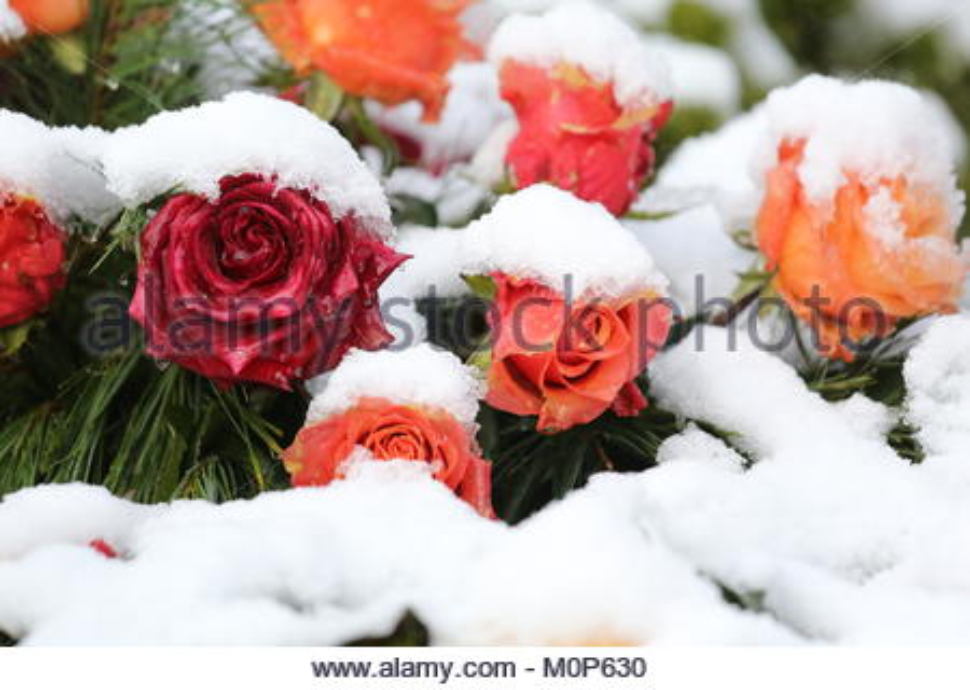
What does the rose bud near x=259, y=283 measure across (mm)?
Approximately 68 mm.

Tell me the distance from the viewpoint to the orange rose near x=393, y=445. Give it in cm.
Approximately 48.1 cm.

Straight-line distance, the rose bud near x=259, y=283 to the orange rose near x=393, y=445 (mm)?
Approximately 59 mm.

